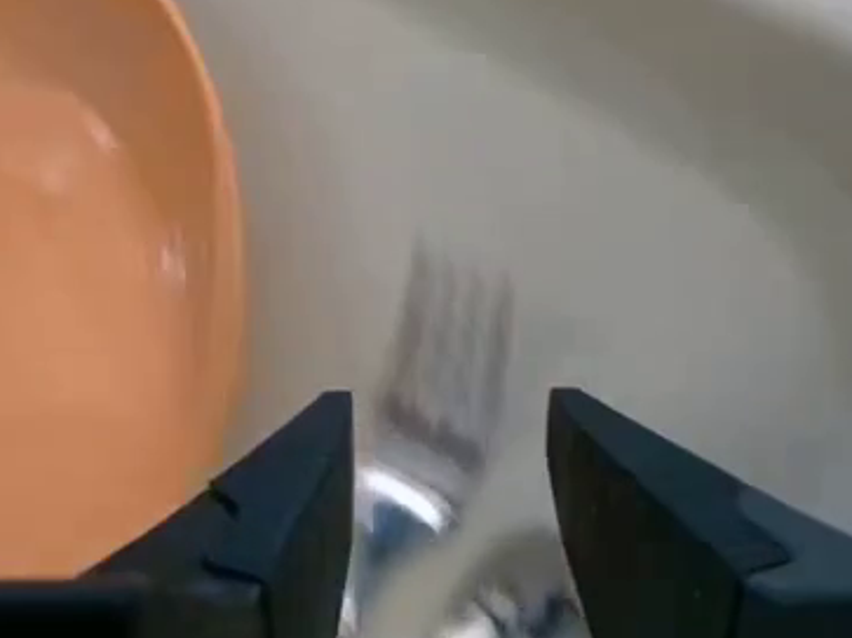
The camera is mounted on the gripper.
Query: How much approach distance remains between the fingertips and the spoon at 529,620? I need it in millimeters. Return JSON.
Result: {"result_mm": 28}
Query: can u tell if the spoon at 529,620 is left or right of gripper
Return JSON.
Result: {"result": "right"}
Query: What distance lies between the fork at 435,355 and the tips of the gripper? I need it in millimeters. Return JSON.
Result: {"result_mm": 68}
